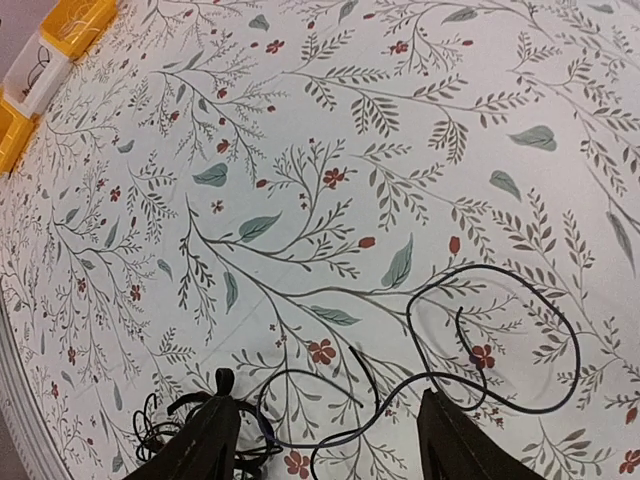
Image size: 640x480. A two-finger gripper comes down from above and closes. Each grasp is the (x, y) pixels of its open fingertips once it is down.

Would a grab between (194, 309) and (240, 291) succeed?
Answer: No

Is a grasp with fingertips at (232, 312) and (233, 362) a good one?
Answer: No

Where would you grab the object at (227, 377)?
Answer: [[215, 360], [250, 392]]

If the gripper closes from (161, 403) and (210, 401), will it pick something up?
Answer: Yes

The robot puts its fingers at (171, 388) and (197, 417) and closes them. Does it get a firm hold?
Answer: Yes

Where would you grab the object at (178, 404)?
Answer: [[174, 386], [195, 419]]

